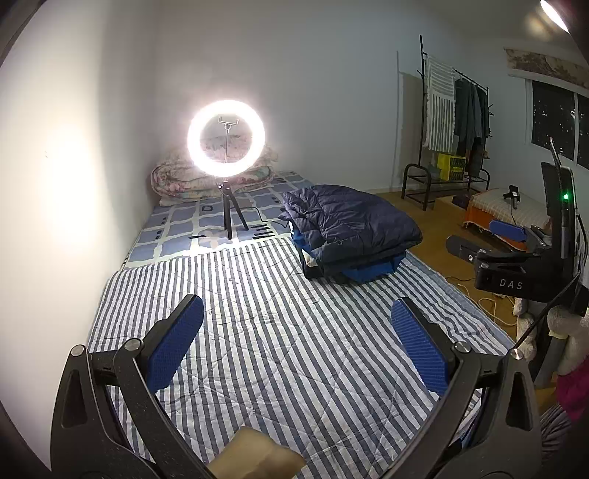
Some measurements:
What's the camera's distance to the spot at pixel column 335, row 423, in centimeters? Approximately 25.4 centimeters.
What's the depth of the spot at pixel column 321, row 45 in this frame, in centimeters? Its depth is about 138.7 centimeters.
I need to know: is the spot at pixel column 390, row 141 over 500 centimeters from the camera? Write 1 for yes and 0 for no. 0
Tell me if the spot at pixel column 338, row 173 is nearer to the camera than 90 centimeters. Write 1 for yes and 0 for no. 0
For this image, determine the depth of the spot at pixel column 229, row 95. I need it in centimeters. 137.9 centimeters from the camera.
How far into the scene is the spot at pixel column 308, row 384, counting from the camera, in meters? It's about 0.323 meters away.
